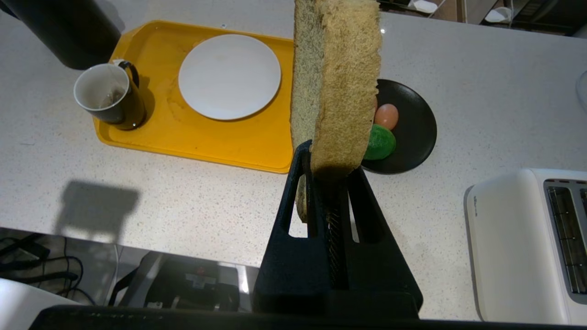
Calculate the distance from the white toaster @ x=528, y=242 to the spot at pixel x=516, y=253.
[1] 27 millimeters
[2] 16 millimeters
1
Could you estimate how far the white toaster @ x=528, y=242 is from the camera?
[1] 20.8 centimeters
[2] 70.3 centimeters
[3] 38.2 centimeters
3
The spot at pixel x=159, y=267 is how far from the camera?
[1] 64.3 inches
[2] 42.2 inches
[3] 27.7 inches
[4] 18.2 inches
2
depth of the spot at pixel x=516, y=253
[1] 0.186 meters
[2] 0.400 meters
2
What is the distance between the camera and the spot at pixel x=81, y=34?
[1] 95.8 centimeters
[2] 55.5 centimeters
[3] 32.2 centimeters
2
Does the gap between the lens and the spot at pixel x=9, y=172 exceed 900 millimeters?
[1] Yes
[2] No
2
